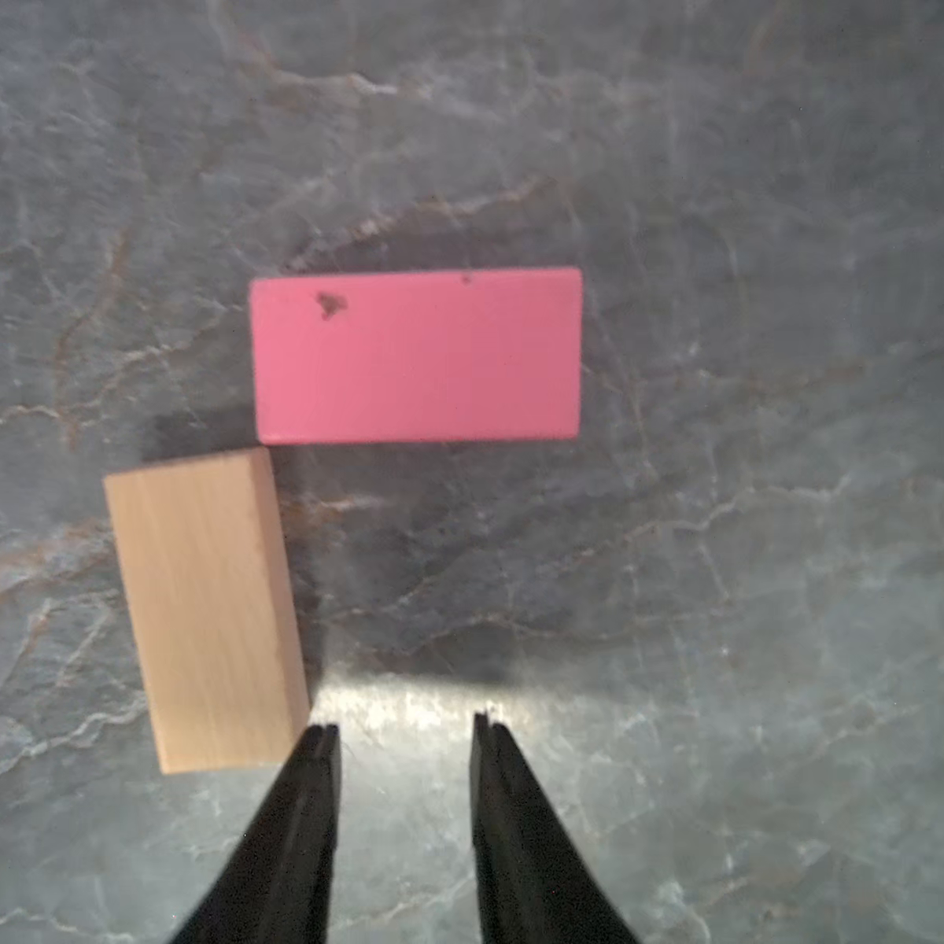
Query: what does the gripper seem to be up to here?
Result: picking up or arranging blocks
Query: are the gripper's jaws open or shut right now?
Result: open
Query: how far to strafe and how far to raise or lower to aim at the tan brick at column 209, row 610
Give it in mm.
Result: left by 38 mm and up by 16 mm
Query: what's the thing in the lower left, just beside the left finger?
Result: a plain wooden block
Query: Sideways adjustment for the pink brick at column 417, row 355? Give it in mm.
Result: right by 3 mm
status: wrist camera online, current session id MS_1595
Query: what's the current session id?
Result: MS_1595
